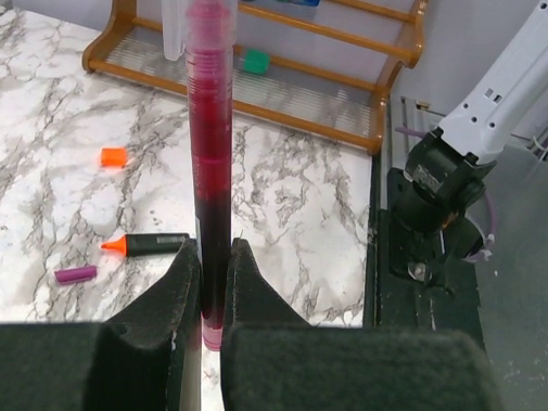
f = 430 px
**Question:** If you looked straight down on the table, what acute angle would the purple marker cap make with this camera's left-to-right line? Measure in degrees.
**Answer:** around 22 degrees

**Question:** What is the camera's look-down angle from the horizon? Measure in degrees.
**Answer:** around 46 degrees

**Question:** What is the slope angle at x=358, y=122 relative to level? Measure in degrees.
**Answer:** around 1 degree

